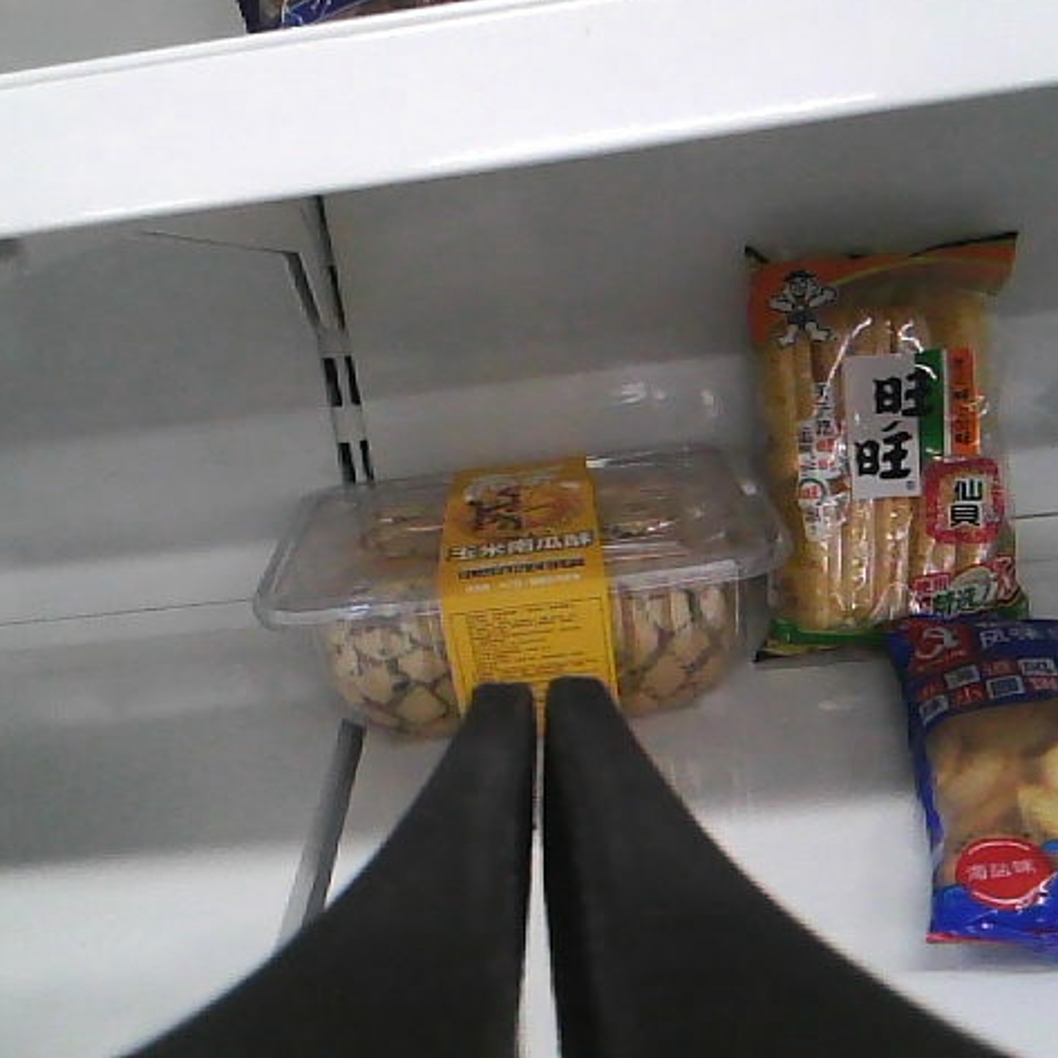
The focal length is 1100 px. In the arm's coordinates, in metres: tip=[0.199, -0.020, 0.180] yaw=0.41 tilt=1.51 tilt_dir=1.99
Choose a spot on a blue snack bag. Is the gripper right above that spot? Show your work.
Blue snack bag: pixel (1056, 788)
Spot straight below the gripper: below the image
Error right in the image ≈ 0.169 m
Error up in the image ≈ 0.223 m
Image right, in the arm's axes = (cos(yaw), sin(yaw)) = (cos(0.41), sin(0.41)) = (0.917, 0.399)
Image up, in the arm's axes = (-sin(yaw), cos(yaw)) = (-0.399, 0.917)
Move = error right × image right + error up × image up = 0.169 × (0.917, 0.399) + 0.223 × (-0.399, 0.917) = (0.066, 0.272) m
Goal = tip + move = (0.199, -0.020) + (0.066, 0.272) = (0.265, 0.252) m
Distance to move = √(0.066² + 0.272²) = 0.280 m
Lined up (within 0.02 m)? 0.280 ≥ 0.02, so no
